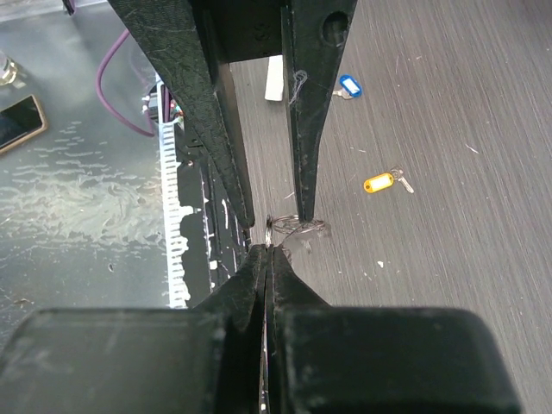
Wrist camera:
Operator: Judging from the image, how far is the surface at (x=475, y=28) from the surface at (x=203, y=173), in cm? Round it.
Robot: The straight-line distance between the surface at (x=475, y=28) and the surface at (x=203, y=173) is 54 centimeters.
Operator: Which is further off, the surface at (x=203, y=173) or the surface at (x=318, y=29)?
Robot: Measured from the camera, the farther of the surface at (x=203, y=173) and the surface at (x=318, y=29) is the surface at (x=203, y=173).
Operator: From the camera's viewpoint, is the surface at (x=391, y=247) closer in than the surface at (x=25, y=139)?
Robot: Yes.
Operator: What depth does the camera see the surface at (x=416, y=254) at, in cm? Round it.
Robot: The camera depth at the surface at (x=416, y=254) is 51 centimeters.
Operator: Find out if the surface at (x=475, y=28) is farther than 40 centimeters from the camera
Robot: Yes.
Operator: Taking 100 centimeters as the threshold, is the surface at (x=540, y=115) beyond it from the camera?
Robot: No.
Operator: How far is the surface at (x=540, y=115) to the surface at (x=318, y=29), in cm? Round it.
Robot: The 3D distance between the surface at (x=540, y=115) and the surface at (x=318, y=29) comes to 63 centimeters.
